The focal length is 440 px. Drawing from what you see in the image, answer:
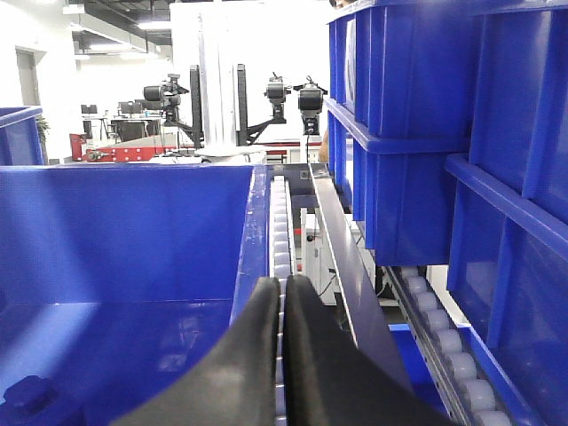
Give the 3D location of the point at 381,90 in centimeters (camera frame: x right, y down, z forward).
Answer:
(11.5, -13.0, 52.8)

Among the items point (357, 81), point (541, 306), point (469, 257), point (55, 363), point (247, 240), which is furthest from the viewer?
point (357, 81)

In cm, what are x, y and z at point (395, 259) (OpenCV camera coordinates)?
(14.2, 7.8, 56.7)

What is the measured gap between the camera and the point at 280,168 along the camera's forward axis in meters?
0.951

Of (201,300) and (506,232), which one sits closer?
(506,232)

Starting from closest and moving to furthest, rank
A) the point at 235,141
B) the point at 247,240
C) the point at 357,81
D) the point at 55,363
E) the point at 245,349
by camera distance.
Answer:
the point at 245,349, the point at 247,240, the point at 55,363, the point at 357,81, the point at 235,141

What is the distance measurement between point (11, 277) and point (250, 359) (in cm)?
53.1

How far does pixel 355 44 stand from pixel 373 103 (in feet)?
0.380

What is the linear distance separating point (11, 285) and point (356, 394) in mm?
554

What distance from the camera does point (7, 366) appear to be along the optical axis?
1.382 ft

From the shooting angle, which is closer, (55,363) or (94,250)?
(55,363)

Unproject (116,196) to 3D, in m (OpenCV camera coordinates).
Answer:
(-0.182, -0.003, 0.477)

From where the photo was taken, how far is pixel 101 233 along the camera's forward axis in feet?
1.612

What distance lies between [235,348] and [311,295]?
31 millimetres

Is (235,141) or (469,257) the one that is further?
(235,141)

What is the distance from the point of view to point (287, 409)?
0.088 metres

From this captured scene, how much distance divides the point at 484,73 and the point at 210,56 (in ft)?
5.182

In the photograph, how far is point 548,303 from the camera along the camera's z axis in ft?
1.147

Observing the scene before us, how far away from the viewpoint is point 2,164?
747 millimetres

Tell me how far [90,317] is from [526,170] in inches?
18.19

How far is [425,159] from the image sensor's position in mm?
525

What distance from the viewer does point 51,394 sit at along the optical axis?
0.294 metres

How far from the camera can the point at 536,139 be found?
35.2 centimetres
